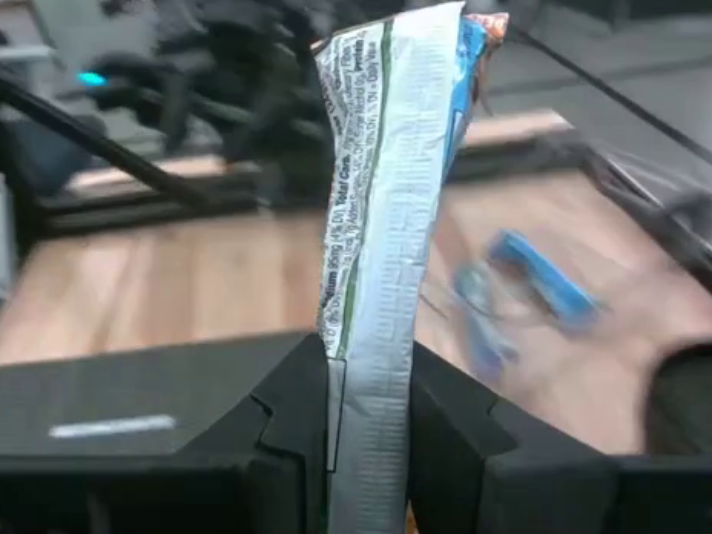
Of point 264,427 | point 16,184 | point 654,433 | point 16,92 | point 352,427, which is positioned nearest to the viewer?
point 264,427

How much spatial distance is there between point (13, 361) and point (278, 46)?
0.40 meters

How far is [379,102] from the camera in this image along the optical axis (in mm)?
99

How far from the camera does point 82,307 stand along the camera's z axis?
528 mm

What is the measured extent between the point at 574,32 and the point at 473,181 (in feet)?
11.57

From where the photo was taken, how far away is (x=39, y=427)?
0.41m

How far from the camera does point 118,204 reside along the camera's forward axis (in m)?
0.66

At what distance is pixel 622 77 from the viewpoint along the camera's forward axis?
2927 millimetres

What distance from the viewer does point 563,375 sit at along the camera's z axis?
17.10 inches

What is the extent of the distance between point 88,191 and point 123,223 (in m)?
0.10

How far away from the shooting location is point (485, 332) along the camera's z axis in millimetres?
439

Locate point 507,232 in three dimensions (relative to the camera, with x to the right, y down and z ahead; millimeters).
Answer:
(159, -37, 548)

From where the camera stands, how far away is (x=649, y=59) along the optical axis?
309.5 cm

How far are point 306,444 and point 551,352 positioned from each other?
0.43 metres

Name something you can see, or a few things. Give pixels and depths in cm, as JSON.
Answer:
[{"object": "blue-and-silver granola bar", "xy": [392, 218], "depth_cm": 9.3}]

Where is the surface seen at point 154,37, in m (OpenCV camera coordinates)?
(-0.178, -0.202, 0.422)

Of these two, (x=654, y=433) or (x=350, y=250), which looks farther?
(x=654, y=433)

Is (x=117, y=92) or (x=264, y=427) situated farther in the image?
(x=117, y=92)
